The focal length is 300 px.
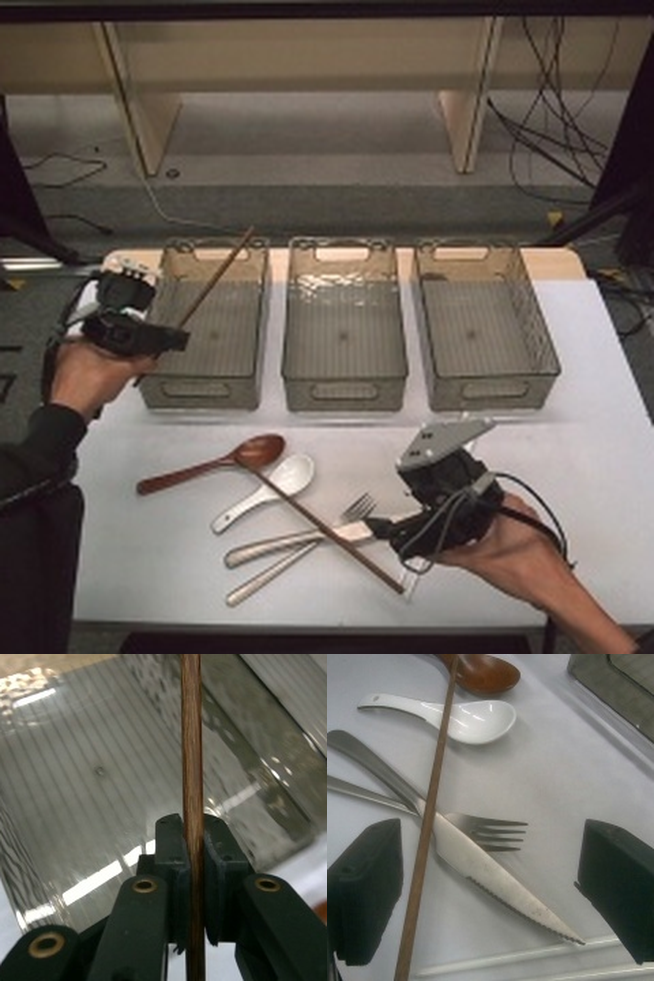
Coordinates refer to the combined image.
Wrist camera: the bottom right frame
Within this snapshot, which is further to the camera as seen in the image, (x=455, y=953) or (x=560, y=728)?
(x=560, y=728)

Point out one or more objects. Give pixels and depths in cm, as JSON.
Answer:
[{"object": "fork", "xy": [492, 833], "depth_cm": 19.8}, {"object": "serrated knife", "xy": [517, 896], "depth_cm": 17.4}]

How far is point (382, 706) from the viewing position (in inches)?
9.02

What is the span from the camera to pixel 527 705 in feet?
0.80

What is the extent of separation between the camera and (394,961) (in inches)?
6.52

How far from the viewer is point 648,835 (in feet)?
0.66

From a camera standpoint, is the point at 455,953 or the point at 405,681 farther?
the point at 405,681

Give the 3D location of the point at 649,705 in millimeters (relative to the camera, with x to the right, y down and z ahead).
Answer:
(108, -77, 213)

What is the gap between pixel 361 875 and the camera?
6.5 cm

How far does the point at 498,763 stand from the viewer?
221 millimetres

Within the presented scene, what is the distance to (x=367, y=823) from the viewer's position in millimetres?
199

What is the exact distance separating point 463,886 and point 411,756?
10.6 cm

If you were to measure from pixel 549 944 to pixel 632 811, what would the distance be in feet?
0.34

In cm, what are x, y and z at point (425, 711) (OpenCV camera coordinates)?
(-5.0, -8.2, 22.5)

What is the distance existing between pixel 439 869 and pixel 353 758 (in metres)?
0.11

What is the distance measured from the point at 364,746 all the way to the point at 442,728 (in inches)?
2.48

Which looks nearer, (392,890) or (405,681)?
(392,890)

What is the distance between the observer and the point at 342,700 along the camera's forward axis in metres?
0.24
